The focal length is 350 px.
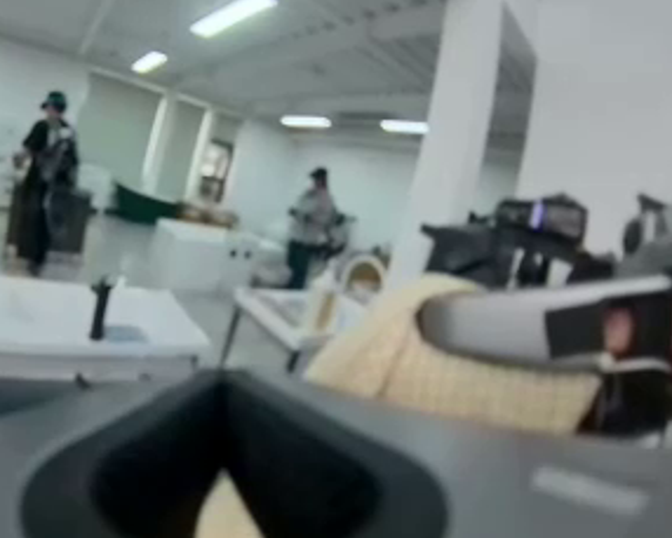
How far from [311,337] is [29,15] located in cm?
507.8

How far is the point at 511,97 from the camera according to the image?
11.193ft

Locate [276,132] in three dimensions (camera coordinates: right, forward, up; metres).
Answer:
(-0.864, 5.231, 2.124)

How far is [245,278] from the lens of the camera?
3849 mm

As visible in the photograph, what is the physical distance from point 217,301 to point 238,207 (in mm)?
2345

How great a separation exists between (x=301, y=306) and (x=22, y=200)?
2419 mm

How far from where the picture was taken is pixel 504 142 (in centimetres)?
457.6

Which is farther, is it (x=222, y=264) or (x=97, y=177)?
(x=97, y=177)

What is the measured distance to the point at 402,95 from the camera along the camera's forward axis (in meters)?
4.283

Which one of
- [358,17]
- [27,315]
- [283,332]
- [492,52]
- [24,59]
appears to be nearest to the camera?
[27,315]

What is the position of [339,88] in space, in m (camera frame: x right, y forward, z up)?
(0.154, 4.496, 2.420)

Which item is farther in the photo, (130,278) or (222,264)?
(222,264)

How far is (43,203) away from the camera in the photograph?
2.105 m

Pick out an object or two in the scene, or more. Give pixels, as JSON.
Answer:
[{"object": "garment", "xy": [449, 360]}]

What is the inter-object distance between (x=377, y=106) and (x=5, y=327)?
188.80 inches

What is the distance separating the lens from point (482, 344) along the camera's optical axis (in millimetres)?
141

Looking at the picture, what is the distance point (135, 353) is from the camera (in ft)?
2.819

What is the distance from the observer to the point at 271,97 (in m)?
4.882
